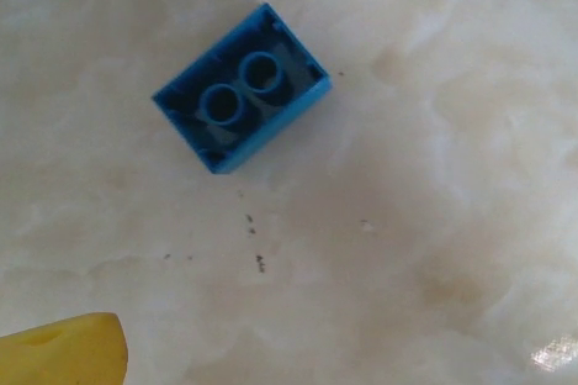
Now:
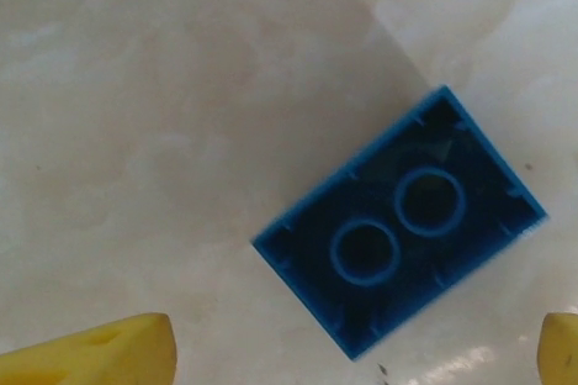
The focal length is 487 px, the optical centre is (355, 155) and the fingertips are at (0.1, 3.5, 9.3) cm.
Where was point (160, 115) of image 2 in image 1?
[104, 46]
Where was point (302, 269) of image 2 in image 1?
[184, 119]
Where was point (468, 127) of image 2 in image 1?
[281, 26]
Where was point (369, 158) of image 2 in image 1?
[225, 47]
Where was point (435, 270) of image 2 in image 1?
[266, 115]
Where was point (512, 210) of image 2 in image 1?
[310, 77]
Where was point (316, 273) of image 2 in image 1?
[193, 122]
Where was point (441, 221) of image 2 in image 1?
[268, 84]
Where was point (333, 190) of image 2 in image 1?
[203, 65]
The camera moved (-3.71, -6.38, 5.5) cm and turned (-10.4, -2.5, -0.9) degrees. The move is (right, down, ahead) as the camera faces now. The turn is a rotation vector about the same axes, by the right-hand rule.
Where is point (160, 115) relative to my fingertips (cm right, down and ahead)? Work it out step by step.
Match in image 1: (104, 46)
Lens distortion: small
Corrected for the turn = (104, 46) rotated by (10.4, 2.5, 0.9) degrees = (119, -52)
Disparity in y = -52 - 115 = -167 px
Pixels from centre = -52 - 155 = -207 px
Depth = (focal length * move down - pixels from centre * move ahead) / disparity = (487 * (-6.38) - (-207) * 5.5) / (-167) = (-3107.06 - (-1138.5)) / (-167) = -1968.56 / (-167) = 11.8 cm
Right of the camera = (x - centre x) * depth / focal length = (160 - 355) * 11.8 / 487 = -4.7 cm
Down from the camera = (y - centre y) * depth / focal length = (115 - 155) * 11.8 / 487 = -1.0 cm
Offset = (right, down, depth) - fingertips = (-4.7, -1.0, 11.8) - (0.1, 3.5, 9.3) = (-4.8, -4.5, 2.5) cm
Would closing now pinch that exact spot? no
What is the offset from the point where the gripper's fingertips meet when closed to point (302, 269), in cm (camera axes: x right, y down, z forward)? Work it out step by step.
Match in image 1: (184, 119)
Lens distortion: small
Corrected for the turn = (184, 119) rotated by (10.4, 2.5, 0.9) degrees = (204, 26)
Disparity in y = 26 - 269 = -243 px
Pixels from centre = 26 - 155 = -129 px
Depth = (focal length * move down - pixels from centre * move ahead) / disparity = (487 * (-6.38) - (-129) * 5.5) / (-243) = (-3107.06 - (-709.5)) / (-243) = -2397.56 / (-243) = 9.9 cm
Right of the camera = (x - centre x) * depth / focal length = (302 - 355) * 9.9 / 487 = -1.1 cm
Down from the camera = (y - centre y) * depth / focal length = (269 - 155) * 9.9 / 487 = 2.3 cm
Offset = (right, down, depth) - fingertips = (-1.1, 2.3, 9.9) - (0.1, 3.5, 9.3) = (-1.2, -1.2, 0.6) cm
Would closing now pinch that exact spot? maybe
